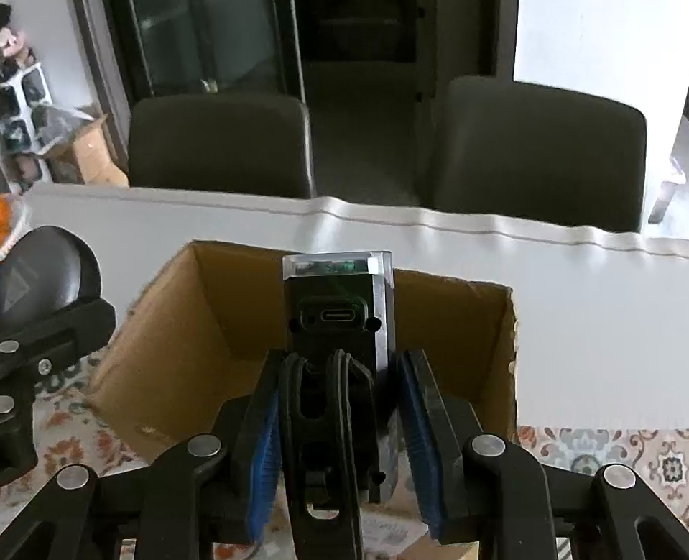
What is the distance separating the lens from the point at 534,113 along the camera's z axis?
636mm

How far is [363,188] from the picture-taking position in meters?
1.87

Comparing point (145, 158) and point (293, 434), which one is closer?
point (293, 434)

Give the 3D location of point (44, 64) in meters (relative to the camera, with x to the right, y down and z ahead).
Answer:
(-1.332, -0.924, 1.453)

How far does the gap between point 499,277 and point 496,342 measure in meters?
0.22

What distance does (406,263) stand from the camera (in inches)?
20.15

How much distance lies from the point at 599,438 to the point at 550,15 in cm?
116.9

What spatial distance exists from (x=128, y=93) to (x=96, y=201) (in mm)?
1249

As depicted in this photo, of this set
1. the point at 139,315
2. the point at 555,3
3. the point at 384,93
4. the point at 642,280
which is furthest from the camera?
the point at 384,93

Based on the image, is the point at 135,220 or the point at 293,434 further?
the point at 135,220

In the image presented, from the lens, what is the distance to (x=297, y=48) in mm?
1363

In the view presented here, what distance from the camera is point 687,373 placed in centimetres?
35.7

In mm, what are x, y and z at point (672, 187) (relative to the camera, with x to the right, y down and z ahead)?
(1387, -361, 1468)

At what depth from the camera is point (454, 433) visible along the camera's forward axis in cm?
8.3

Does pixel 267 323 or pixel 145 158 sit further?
pixel 145 158

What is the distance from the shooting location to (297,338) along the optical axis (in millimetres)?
110

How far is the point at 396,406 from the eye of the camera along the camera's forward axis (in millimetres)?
109

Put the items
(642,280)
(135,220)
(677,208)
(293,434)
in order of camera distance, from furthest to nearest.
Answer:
(677,208), (135,220), (642,280), (293,434)

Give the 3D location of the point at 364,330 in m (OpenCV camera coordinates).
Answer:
(0.005, 0.012, 0.107)

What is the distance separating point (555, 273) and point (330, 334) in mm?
450

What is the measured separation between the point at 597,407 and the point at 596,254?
225 mm

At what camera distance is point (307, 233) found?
563 mm

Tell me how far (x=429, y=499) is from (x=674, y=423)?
0.40 metres
